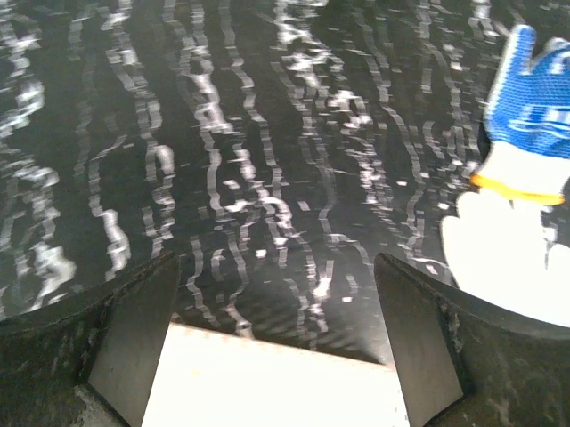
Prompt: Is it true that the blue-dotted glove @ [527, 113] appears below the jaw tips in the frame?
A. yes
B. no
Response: B

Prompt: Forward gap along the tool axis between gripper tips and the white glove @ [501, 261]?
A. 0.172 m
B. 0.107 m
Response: B

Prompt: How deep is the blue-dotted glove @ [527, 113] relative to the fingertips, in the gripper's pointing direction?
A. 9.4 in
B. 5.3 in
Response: A

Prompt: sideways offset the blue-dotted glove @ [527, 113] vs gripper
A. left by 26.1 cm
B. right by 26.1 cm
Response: B

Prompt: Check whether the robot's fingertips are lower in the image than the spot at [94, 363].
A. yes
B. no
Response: B

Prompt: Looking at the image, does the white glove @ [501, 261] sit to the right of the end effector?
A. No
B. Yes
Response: B

